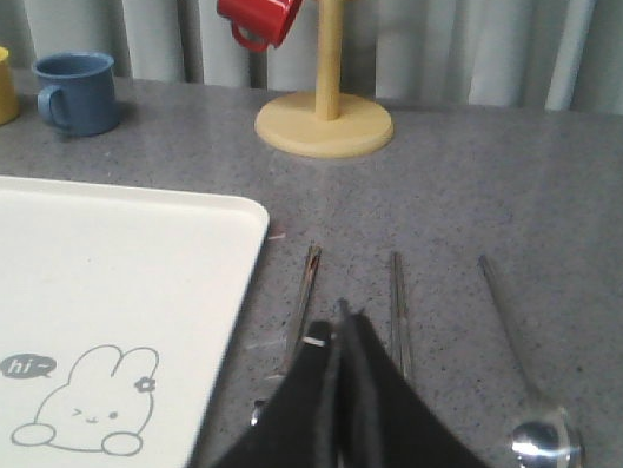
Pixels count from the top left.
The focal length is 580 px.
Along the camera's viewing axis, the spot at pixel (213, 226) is 18.2 inches out.
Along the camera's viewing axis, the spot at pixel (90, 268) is 16.4 inches out.
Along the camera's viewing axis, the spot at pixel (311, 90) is 28.2 inches out.
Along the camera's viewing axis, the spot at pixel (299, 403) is 3.3 inches out.
